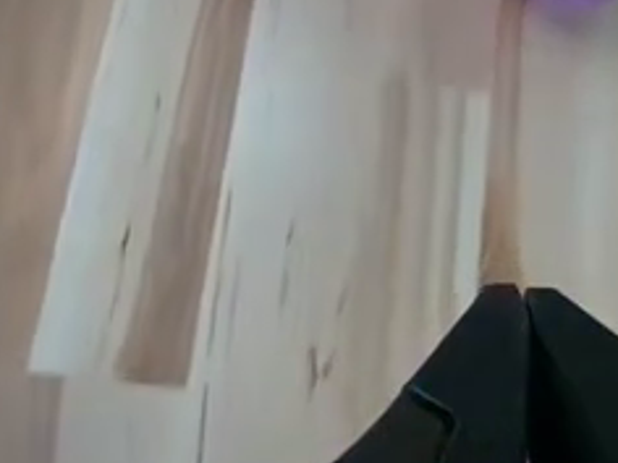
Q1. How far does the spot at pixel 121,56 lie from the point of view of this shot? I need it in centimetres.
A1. Somewhere near 28.8 cm.

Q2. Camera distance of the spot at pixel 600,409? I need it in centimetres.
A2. Somewhere near 7.0 cm.

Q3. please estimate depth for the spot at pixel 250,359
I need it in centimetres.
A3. Depth: 27.6 cm.

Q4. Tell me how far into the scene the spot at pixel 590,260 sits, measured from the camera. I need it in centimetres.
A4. Estimated at 29.9 cm.

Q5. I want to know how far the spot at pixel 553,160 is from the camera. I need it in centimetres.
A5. That's 30.4 cm.

